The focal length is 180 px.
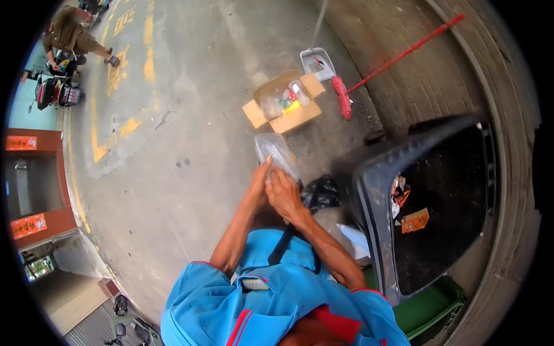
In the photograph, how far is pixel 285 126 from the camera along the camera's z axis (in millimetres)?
1084

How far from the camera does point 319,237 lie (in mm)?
396

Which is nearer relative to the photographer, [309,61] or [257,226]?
[257,226]

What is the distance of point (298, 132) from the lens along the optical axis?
1.27 metres

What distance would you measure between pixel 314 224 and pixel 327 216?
0.97 m

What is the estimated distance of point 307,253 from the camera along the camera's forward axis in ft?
1.66

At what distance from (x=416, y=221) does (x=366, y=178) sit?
29.93 inches

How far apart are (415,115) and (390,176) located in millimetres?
839

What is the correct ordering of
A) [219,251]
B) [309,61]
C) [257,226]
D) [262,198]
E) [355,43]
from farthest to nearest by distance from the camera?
[309,61] > [355,43] > [257,226] > [262,198] > [219,251]

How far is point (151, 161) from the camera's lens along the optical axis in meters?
1.31

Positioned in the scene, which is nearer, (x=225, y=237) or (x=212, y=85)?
(x=225, y=237)

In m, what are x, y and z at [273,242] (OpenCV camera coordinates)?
(-0.010, 0.232, 0.527)

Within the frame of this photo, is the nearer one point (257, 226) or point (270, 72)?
point (257, 226)

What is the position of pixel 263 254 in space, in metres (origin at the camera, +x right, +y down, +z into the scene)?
(-0.038, 0.251, 0.479)

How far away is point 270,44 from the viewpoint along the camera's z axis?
1286 millimetres

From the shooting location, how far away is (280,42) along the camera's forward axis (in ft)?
4.18

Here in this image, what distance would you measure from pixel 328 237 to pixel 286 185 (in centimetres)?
16.7

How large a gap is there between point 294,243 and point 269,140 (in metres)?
0.35

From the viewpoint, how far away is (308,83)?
1038 millimetres

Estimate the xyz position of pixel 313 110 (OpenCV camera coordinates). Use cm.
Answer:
(23.2, -36.8, 106.2)

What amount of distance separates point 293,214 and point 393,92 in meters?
1.11

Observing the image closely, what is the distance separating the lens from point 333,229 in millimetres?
1330

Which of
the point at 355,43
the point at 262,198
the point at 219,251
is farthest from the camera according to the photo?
the point at 355,43
